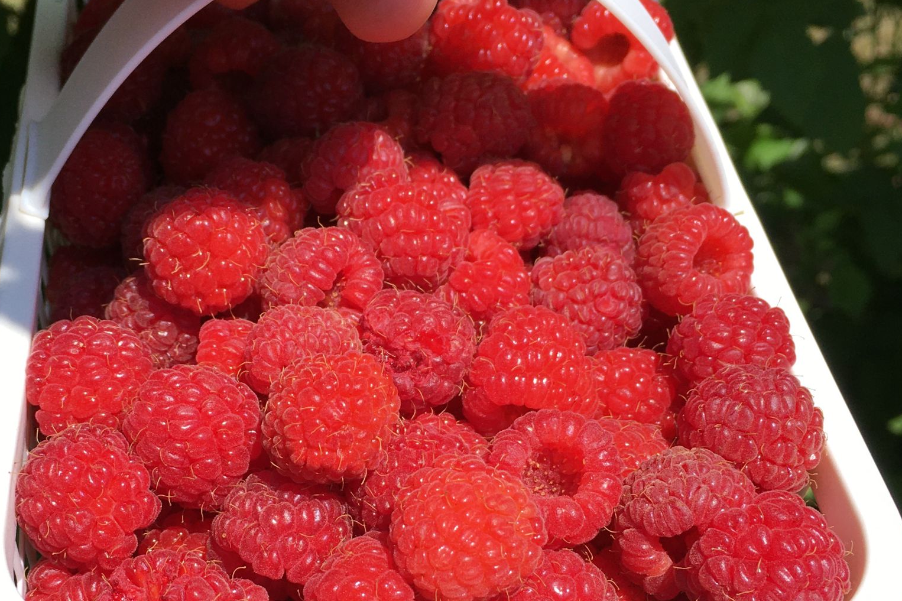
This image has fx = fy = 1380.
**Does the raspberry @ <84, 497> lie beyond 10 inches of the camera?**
no

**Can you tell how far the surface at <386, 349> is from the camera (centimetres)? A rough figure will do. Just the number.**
21

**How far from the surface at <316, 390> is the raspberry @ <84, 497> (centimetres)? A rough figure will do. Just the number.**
3

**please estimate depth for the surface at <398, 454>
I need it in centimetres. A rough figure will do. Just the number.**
20

